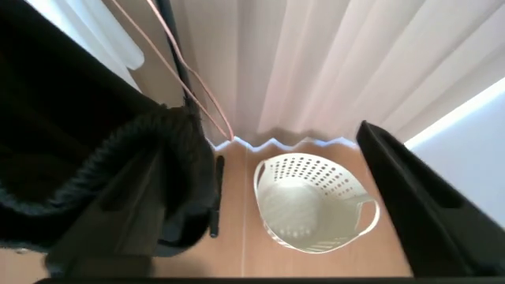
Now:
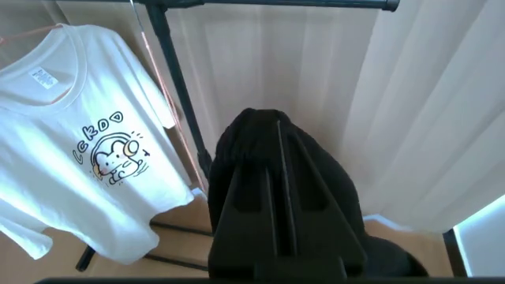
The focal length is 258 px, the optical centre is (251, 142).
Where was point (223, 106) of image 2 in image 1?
[192, 39]
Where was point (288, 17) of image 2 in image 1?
out of view
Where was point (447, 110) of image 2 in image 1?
[426, 37]
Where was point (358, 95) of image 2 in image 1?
[343, 21]
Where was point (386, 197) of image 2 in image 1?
[351, 124]
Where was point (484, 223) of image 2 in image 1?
[429, 139]
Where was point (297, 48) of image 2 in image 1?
out of view
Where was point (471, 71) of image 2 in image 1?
out of view
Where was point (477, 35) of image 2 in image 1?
out of view
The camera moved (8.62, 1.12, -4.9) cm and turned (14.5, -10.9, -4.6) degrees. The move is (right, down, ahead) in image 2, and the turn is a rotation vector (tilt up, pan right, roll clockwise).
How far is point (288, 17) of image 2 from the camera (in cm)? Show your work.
In image 1: out of view, so can't triangulate
Depth by eye: about 56.2 cm
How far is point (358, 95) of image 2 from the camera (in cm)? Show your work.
In image 1: (343, 21)
Lens distortion: small
Corrected for the turn = (343, 21) rotated by (-14.5, 10.9, 4.6) degrees = (400, 96)
Parallax in x = 400 - 358 = 42 px
Pixels from centre = 400 - 251 = 149 px
Depth = (focal length * move right - pixels from centre * move ahead) / parallax = (258 * 8.62 - 149 * (-4.9)) / 42 = (2223.96 - (-730.1)) / 42 = 2954.06 / 42 = 70.3 cm
